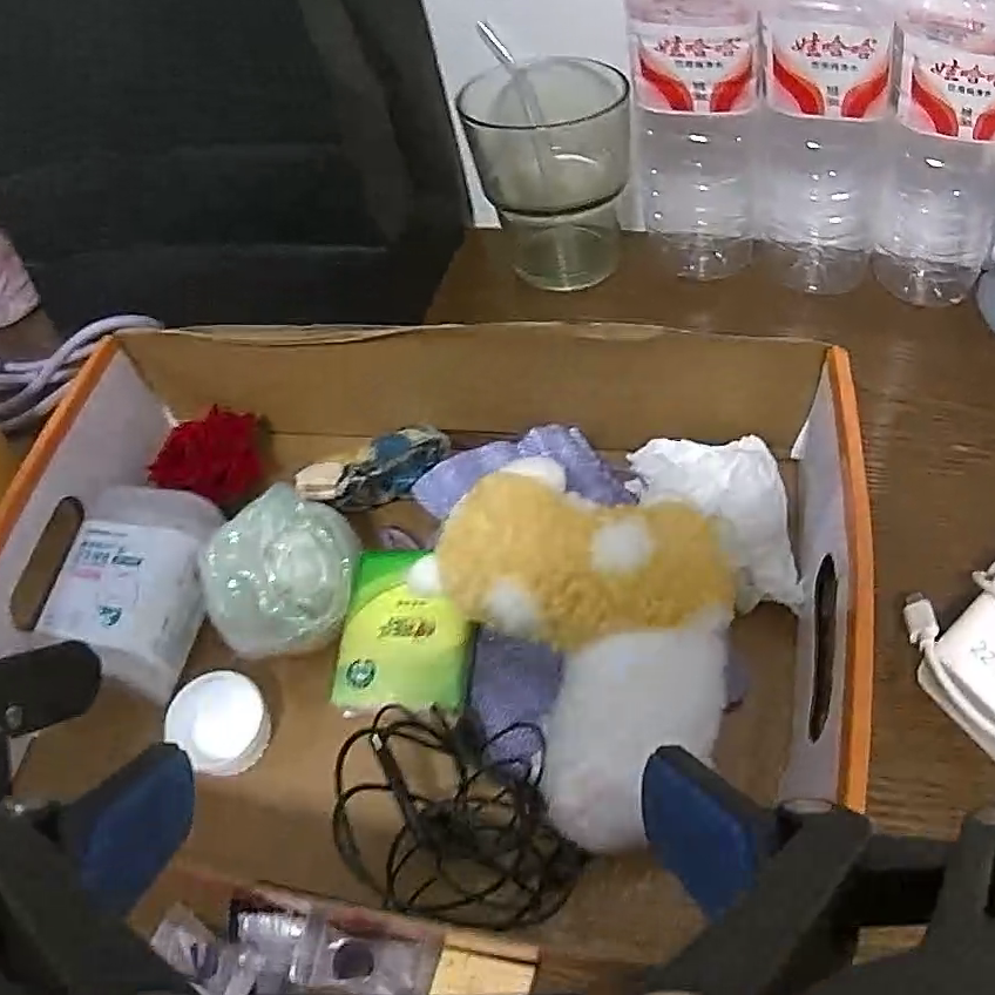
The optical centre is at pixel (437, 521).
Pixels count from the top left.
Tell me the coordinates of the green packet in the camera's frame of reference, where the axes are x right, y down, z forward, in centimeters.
(-0.7, 3.2, 32.1)
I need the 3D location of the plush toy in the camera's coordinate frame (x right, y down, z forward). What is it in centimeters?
(6.5, 1.1, 27.5)
